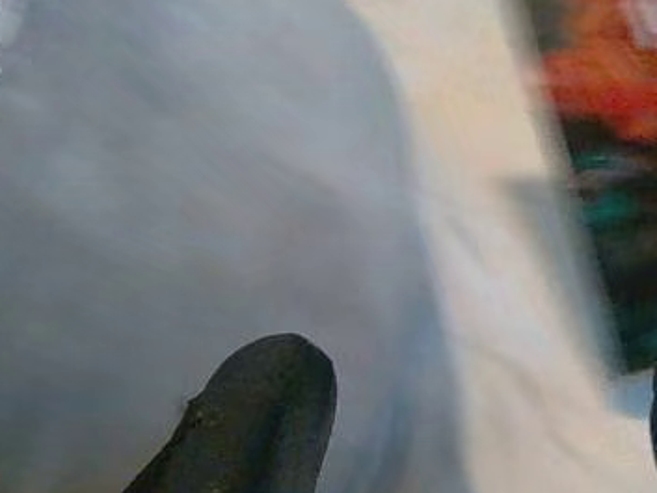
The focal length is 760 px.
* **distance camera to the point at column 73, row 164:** 17.6 cm.
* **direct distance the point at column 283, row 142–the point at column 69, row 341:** 8.8 cm.
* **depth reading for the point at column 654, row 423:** 9.7 cm.
